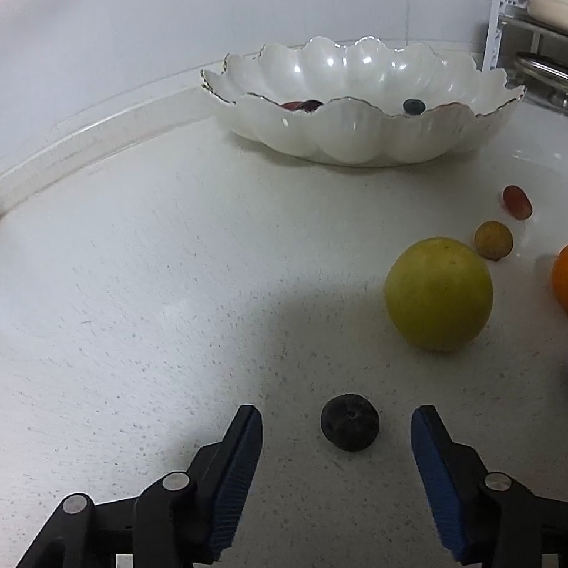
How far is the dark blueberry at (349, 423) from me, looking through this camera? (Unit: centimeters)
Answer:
Roughly 13.0cm
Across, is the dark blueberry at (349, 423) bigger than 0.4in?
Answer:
Yes
